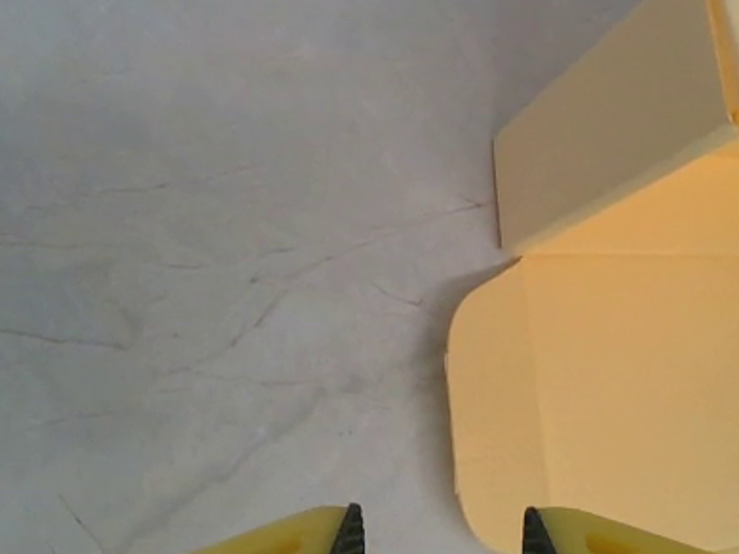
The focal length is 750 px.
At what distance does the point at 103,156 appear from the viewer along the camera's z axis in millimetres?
206

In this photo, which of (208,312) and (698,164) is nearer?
(208,312)

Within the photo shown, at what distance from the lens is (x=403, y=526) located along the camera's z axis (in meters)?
0.21

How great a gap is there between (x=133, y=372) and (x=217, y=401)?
22mm

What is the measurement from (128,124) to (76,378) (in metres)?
0.07

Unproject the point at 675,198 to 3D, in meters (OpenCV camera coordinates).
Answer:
(0.112, -0.029, 0.263)

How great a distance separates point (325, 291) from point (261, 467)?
0.170 feet

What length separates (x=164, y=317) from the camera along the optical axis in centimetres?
20.2

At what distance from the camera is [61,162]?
20.3 centimetres

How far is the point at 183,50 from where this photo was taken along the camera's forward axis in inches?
8.64

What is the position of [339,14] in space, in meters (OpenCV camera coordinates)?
(-0.009, -0.084, 0.238)

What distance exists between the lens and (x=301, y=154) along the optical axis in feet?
0.73

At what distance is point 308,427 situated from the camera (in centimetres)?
20.8

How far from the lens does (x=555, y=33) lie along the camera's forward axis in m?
0.26

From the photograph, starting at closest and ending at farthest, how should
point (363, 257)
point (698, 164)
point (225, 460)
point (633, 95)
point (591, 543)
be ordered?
point (591, 543), point (633, 95), point (225, 460), point (363, 257), point (698, 164)

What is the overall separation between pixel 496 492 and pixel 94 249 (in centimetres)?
13.1

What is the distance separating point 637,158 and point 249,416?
4.73 inches

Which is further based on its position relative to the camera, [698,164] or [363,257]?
[698,164]

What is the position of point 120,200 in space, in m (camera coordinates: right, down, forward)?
(-0.066, -0.021, 0.205)

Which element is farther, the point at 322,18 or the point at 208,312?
the point at 322,18

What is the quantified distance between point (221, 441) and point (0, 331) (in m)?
0.06

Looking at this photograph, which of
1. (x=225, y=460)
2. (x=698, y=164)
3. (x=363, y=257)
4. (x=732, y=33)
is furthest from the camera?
(x=698, y=164)

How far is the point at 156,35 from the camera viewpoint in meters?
0.22
